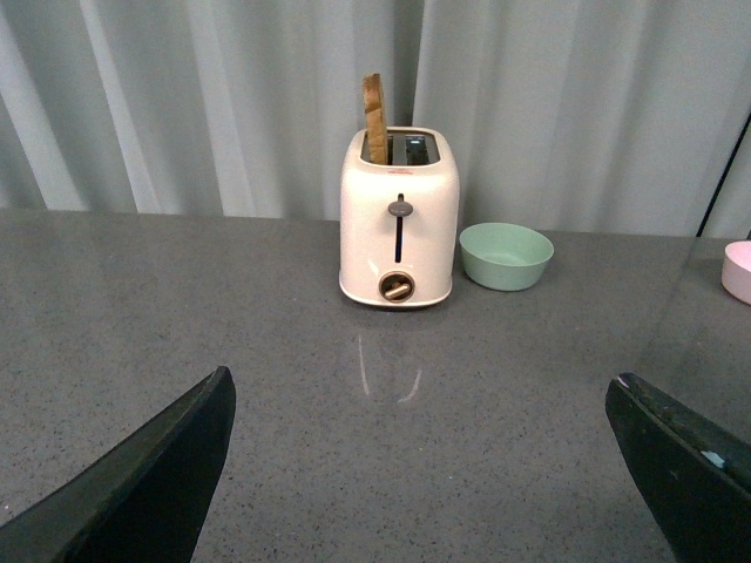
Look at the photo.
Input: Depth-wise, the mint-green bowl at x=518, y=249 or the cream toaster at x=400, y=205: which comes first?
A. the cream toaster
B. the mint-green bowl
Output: A.
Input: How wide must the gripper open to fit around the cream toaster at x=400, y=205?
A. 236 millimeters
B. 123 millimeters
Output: B.
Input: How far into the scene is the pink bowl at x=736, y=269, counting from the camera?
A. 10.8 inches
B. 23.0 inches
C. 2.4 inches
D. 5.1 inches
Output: B.
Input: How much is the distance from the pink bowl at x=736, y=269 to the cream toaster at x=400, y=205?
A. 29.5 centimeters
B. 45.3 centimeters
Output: B.
